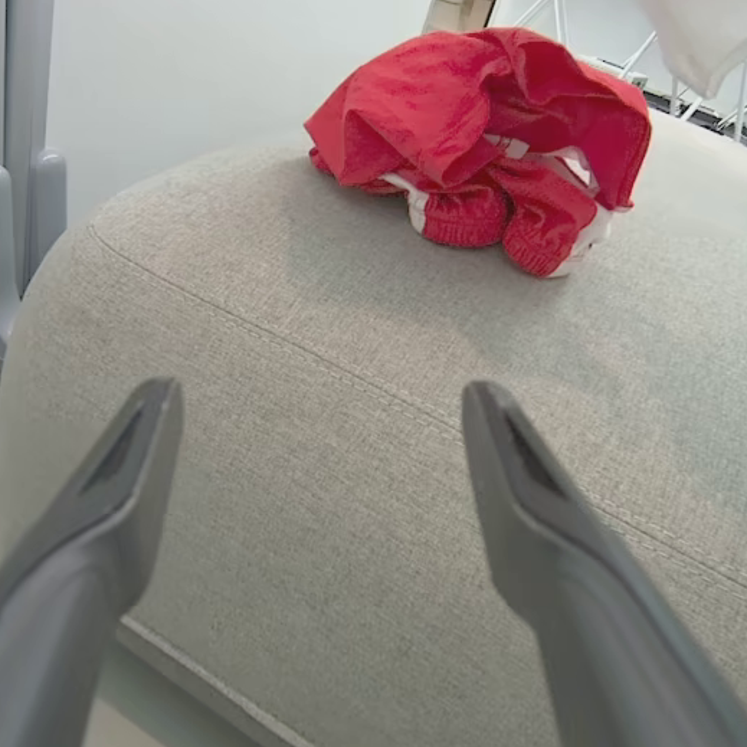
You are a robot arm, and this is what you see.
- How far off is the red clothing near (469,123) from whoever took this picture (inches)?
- about 14.1 in
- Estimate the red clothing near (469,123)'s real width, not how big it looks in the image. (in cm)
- about 11.2 cm
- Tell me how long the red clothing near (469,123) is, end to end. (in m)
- about 0.159 m
